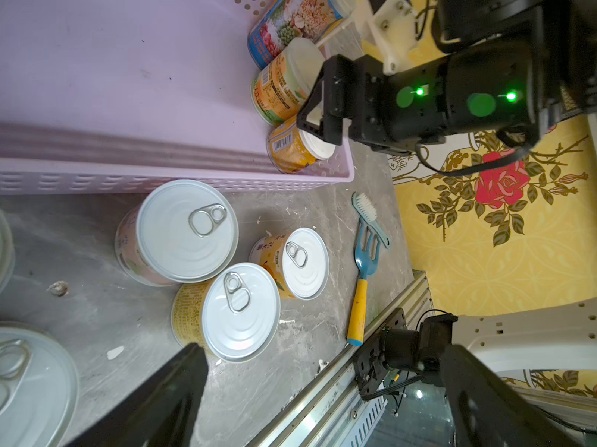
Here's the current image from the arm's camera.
In the left-right direction, the colourful-label can at (x=294, y=22) is displaced from the claw by 0.032 meters to the left.
The up/down offset of the colourful-label can at (x=294, y=22) from the tool axis, in the tool frame, is 0.149 meters up.
The forward offset of the colourful-label can at (x=294, y=22) from the gripper's fingertips along the tool axis is 0.316 meters.
